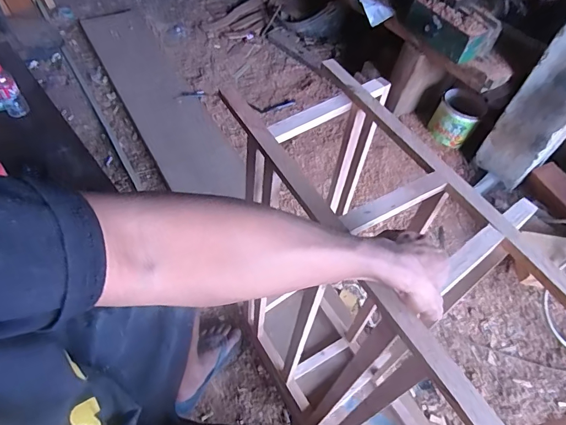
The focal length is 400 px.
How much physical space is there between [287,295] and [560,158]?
4.035 ft

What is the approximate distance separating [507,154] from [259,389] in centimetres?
118.7

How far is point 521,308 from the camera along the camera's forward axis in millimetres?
1259

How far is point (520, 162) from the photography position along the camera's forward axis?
144.3 cm

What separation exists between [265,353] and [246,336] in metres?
0.068

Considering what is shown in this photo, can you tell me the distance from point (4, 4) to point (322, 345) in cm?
204.9

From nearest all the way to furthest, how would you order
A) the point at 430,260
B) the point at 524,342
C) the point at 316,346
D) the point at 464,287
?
1. the point at 430,260
2. the point at 464,287
3. the point at 316,346
4. the point at 524,342

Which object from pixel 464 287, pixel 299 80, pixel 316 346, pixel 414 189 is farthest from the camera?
pixel 299 80

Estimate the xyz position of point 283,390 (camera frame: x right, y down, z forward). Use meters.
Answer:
(0.002, 0.452, 1.031)

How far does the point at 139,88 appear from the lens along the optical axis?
180.3 cm

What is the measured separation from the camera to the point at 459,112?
156.9cm

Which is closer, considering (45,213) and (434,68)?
(45,213)

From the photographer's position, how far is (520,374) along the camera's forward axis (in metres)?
1.134

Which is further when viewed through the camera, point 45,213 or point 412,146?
point 412,146

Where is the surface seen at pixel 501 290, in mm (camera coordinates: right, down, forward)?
(699, 251, 1295)

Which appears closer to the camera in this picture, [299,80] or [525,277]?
[525,277]

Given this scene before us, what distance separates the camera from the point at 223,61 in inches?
76.76

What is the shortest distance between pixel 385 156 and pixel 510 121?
436 millimetres

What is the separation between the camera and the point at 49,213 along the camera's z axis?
196mm

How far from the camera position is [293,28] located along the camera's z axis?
2.054 metres

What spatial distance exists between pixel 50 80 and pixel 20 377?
1.758 meters

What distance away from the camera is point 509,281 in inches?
51.85

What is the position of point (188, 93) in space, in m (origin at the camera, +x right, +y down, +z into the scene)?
(-0.398, -0.497, 1.696)
